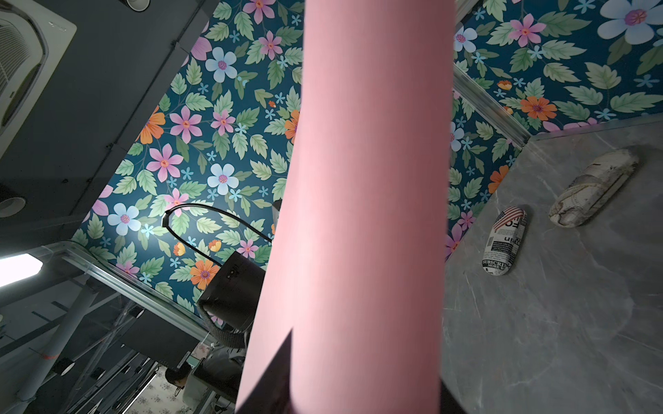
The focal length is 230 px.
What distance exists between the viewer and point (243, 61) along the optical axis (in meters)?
0.67

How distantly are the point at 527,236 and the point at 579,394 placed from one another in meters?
0.28

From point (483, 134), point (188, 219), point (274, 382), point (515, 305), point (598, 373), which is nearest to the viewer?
point (274, 382)

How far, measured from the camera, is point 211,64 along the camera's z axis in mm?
659

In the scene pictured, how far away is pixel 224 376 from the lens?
1.345 ft

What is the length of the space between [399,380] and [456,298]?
62.8cm

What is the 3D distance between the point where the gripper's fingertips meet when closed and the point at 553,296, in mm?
497

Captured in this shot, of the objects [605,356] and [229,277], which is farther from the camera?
[605,356]

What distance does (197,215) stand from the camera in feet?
2.29

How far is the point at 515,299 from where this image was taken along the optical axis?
46.4 cm

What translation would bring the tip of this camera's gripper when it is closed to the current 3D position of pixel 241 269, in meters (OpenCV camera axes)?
(-0.097, 0.009, 0.126)

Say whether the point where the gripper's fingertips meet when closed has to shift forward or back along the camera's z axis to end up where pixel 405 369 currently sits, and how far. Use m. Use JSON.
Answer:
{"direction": "back", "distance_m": 0.034}

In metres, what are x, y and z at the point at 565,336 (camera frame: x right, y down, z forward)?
(0.349, 0.198, 0.362)

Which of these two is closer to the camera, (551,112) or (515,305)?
(515,305)

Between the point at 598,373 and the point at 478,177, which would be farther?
the point at 478,177

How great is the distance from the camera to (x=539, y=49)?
0.50 m

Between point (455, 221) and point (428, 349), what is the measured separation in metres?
0.79

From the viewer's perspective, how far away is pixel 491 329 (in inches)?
18.55

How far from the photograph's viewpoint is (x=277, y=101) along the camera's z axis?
2.238 ft

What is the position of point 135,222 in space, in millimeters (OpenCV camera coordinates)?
(-614, 56, 686)

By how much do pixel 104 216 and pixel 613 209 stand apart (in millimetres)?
1200

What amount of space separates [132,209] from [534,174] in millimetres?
1124

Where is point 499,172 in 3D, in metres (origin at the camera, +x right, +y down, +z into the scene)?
(0.517, -0.090, 0.767)

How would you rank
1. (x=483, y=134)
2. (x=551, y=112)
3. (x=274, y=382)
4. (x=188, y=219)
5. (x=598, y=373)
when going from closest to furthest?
(x=274, y=382) → (x=598, y=373) → (x=551, y=112) → (x=188, y=219) → (x=483, y=134)

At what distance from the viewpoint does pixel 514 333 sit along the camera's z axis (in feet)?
1.40

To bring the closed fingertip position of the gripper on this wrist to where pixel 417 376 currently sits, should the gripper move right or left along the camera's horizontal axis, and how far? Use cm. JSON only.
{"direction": "right", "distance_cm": 1.9}

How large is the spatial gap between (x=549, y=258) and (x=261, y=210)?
705mm
